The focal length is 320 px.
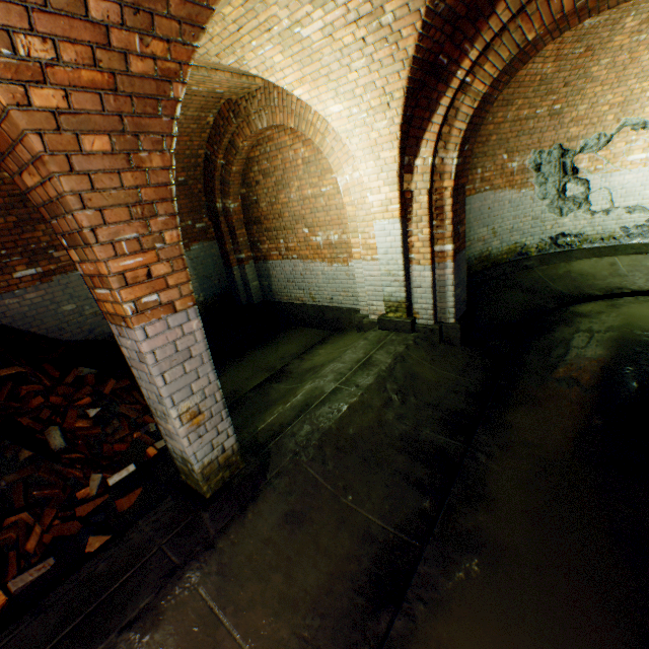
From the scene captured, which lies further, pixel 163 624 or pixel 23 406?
pixel 23 406

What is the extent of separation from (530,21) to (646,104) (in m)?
4.96

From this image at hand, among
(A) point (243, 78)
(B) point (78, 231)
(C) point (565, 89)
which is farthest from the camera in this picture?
(C) point (565, 89)

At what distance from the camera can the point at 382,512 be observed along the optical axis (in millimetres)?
2945

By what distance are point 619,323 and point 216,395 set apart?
6642 mm

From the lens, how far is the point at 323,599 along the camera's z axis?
7.82 ft

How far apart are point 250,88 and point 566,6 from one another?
4.42 m

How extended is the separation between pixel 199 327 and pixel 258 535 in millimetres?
1797

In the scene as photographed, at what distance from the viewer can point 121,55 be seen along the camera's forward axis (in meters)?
1.66

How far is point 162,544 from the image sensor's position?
2658 mm

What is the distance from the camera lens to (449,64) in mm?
3893

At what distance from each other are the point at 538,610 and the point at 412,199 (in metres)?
4.61

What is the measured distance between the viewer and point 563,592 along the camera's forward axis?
2312 mm

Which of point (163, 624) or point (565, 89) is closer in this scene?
point (163, 624)

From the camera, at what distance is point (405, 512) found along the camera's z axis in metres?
2.92

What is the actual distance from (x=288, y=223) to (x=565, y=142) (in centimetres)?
604

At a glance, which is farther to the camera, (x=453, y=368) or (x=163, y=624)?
(x=453, y=368)

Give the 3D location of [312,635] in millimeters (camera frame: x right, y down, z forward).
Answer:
(-79, 2116, 2209)

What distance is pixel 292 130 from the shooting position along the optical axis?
6.06 meters

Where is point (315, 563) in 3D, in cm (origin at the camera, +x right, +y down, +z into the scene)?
(-7, 191, 260)

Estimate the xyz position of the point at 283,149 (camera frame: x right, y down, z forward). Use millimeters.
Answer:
(-803, -3422, 6348)

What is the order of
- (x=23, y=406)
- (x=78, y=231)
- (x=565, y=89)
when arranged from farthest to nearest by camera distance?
(x=565, y=89) > (x=23, y=406) > (x=78, y=231)

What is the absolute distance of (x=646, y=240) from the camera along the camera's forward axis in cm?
718
